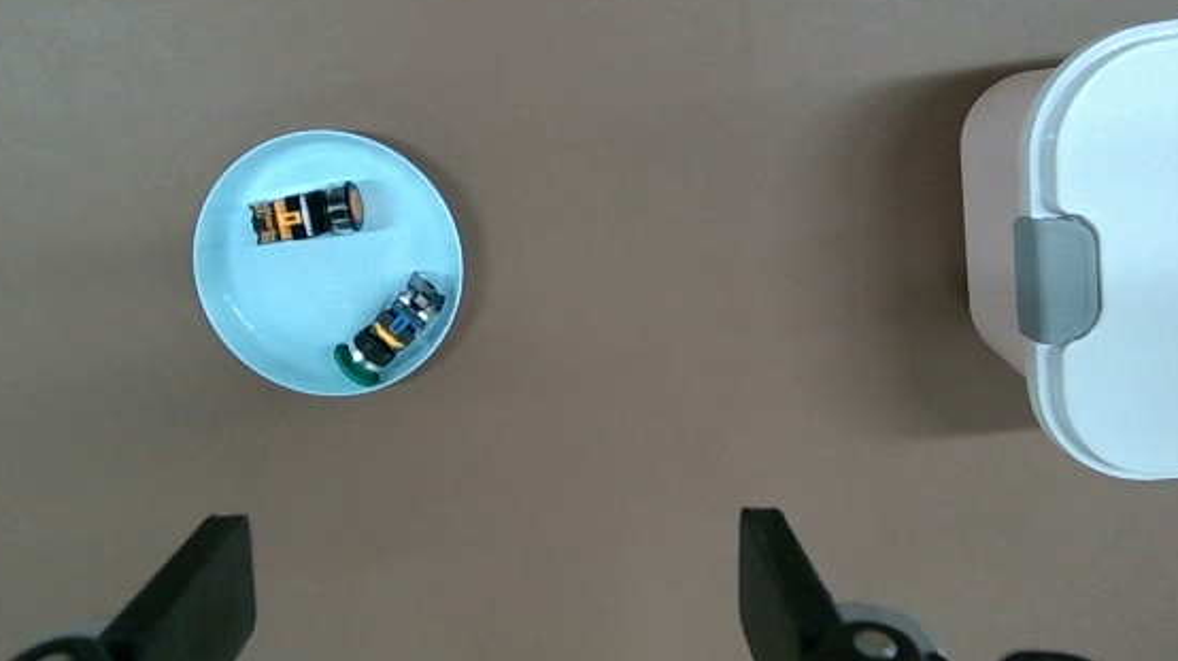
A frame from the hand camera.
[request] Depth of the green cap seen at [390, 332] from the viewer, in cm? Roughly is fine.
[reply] It's roughly 55 centimeters from the lens.
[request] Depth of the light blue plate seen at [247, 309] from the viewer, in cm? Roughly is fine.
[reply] It's roughly 58 centimeters from the lens.
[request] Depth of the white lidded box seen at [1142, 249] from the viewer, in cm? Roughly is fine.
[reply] It's roughly 40 centimeters from the lens.
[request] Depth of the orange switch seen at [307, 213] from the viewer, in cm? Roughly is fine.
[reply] It's roughly 53 centimeters from the lens.
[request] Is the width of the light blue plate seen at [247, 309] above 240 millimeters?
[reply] no
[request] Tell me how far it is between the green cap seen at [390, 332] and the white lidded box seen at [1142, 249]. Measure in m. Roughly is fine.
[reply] Around 0.43 meters.
